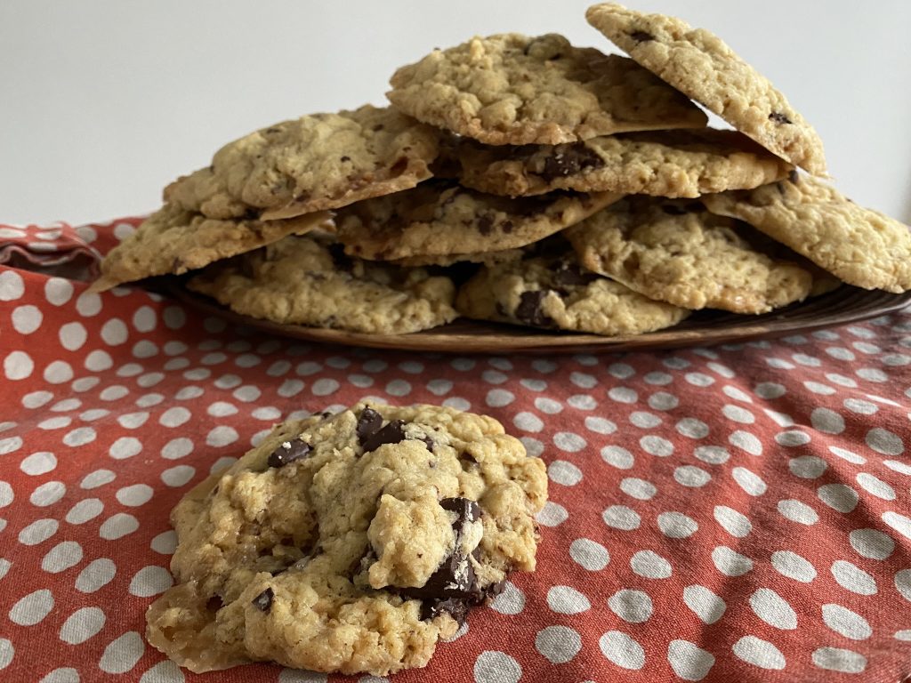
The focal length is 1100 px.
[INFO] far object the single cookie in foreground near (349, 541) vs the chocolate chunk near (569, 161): chocolate chunk
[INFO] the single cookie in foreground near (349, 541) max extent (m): 0.091
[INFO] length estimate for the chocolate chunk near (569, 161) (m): 0.016
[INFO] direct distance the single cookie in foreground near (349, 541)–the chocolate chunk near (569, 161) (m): 0.122
